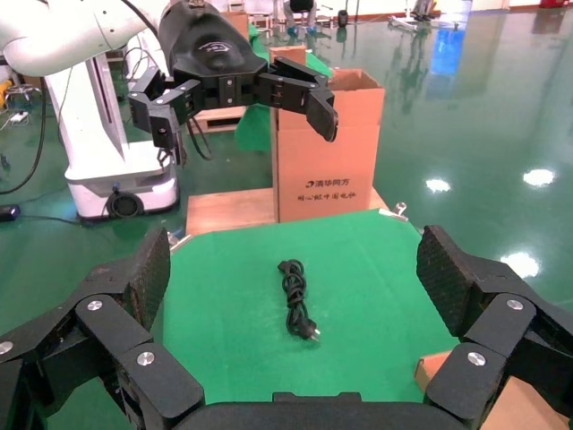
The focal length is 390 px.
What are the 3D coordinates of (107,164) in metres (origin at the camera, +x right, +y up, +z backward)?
(-1.034, 0.293, -2.217)

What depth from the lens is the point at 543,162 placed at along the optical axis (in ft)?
8.573

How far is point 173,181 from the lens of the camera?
92.91 inches

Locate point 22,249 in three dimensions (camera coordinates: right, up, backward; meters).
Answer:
(-1.521, -0.199, -2.176)

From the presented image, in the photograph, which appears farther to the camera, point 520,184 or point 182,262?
point 520,184

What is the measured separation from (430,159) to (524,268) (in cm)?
109.7

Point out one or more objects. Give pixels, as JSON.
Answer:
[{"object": "large brown carton", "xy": [329, 147]}, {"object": "power cord", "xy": [295, 298]}]

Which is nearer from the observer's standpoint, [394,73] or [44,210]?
[44,210]

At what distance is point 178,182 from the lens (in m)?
2.653

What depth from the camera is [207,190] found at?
254.4 centimetres

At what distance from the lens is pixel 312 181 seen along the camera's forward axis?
5.651ft

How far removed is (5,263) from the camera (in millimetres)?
2084

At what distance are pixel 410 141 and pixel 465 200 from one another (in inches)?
31.33

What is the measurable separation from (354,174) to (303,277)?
100.0 centimetres

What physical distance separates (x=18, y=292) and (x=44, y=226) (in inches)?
22.71

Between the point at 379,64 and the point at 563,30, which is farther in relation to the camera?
the point at 563,30

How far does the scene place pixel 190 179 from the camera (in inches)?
105.53

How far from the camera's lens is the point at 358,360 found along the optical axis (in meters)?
0.657
